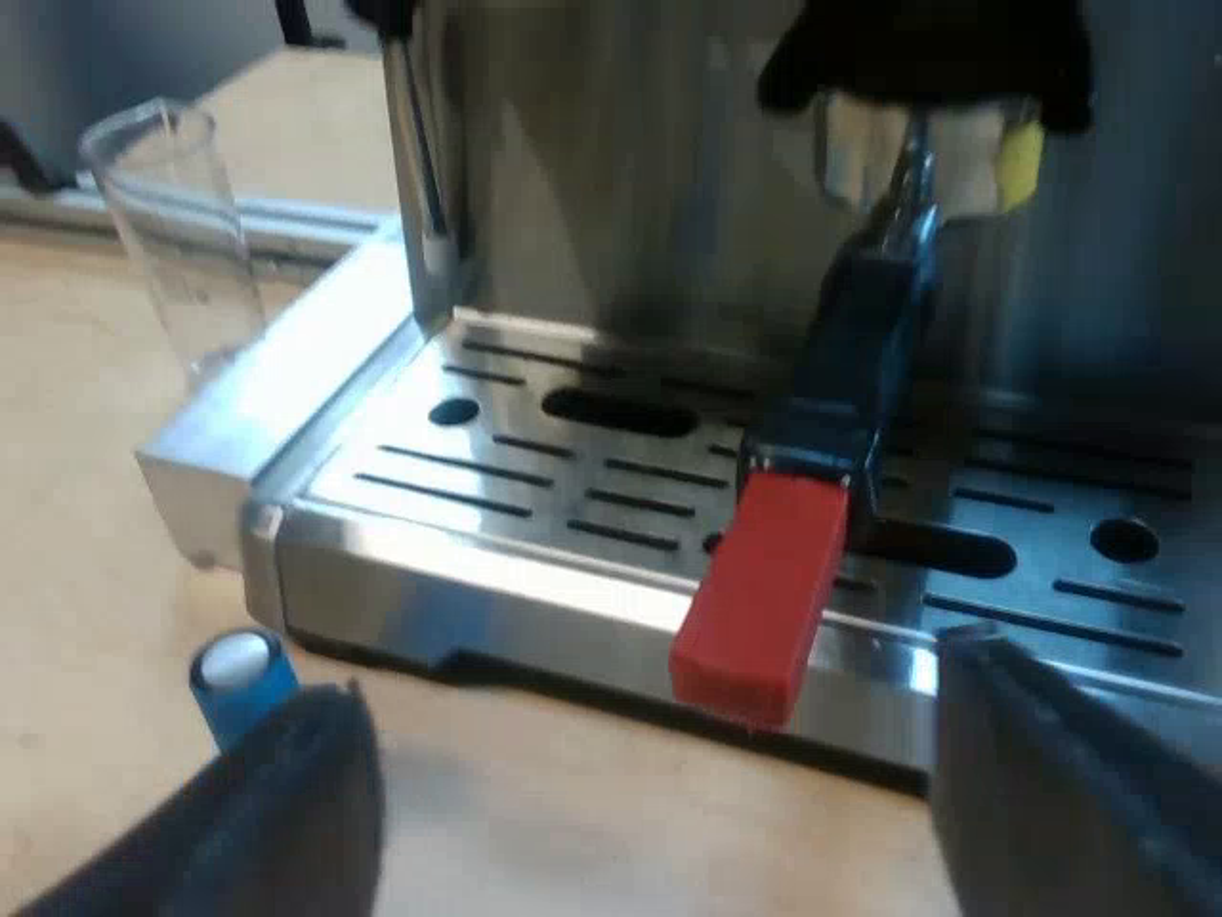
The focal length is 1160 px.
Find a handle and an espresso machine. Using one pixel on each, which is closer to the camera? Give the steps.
Handle: pixel (739, 650), depth: about 19.5 cm
Espresso machine: pixel (690, 430), depth: about 39.6 cm
Compare the depths: 19.5 < 39.6
Answer: handle
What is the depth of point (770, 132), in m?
0.368
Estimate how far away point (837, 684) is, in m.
0.319
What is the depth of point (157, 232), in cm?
47.3
